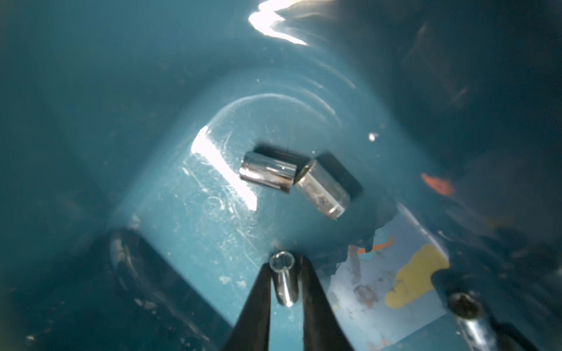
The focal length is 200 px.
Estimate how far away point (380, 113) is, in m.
0.073
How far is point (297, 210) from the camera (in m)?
0.089
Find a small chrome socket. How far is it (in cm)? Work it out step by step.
Location: (284, 280)
Opposite edges: (273, 280), (297, 277)
Span in the image = √((297 - 273)² + (280 - 277)²) = 24 px
True span ≈ 1.1 cm
Distance from the camera = focal length × true span / span in the image = 200 × 1.1 / 24 = 9.2 cm
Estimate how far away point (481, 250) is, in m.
0.082
